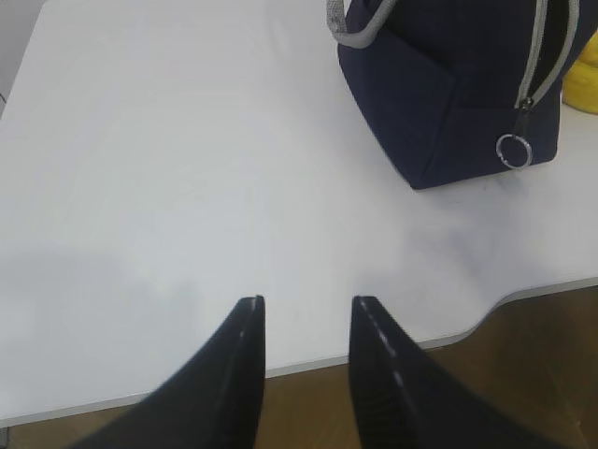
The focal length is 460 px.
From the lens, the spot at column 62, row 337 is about 34.8 centimeters away.
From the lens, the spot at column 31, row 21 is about 66.4 centimeters away.
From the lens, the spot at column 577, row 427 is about 96.4 centimeters away.
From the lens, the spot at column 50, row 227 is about 41.2 centimeters away.
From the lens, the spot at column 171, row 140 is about 47.9 centimeters away.
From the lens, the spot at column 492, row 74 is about 32.8 centimeters away.
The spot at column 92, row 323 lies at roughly 35.4 centimeters from the camera.
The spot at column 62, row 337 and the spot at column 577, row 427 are 104.1 centimeters apart.
